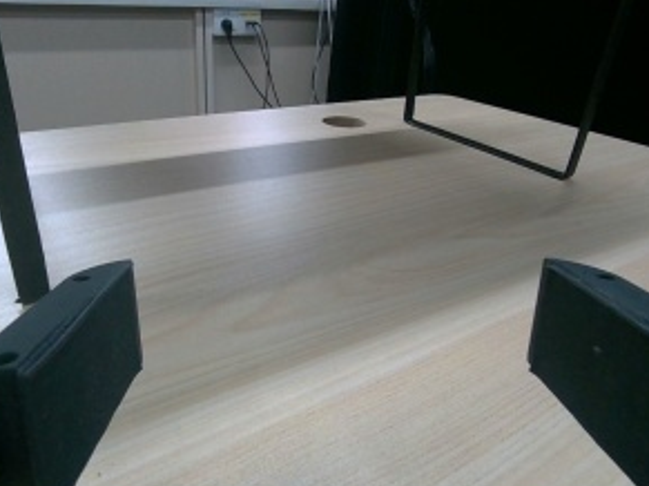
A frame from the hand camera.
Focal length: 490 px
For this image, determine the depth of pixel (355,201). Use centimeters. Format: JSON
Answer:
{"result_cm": 29}
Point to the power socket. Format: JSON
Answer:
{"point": [235, 21]}
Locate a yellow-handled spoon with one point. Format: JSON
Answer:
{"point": null}
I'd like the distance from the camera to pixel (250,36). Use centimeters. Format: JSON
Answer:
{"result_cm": 148}
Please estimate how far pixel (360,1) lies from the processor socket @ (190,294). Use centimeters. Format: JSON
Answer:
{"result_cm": null}
